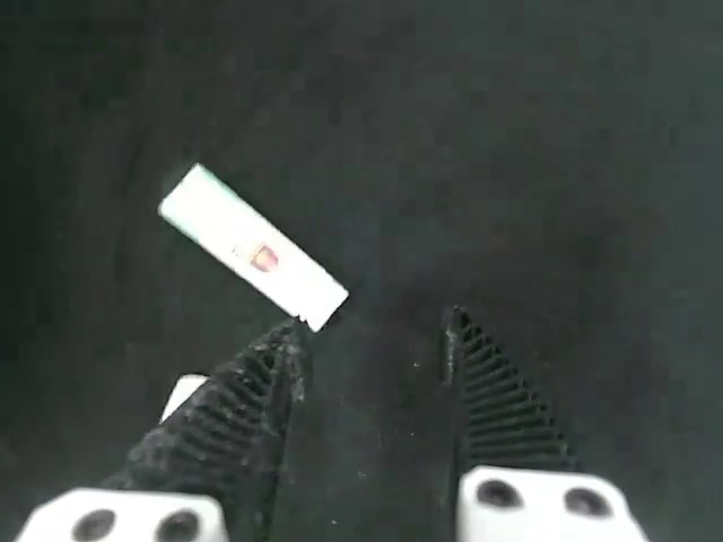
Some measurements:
which farther the spot at (643,202) vs the spot at (272,97) ... spot at (643,202)
viewer distance to the eraser at (251,258) (cm) ... 17.2
measured depth of the spot at (565,129) (cm) ... 19.1
the spot at (73,129) z distance from camera (cm) ... 16.0
the spot at (32,50) depth (cm) ... 15.5
the spot at (150,378) depth (from camera) (cm) ... 17.5
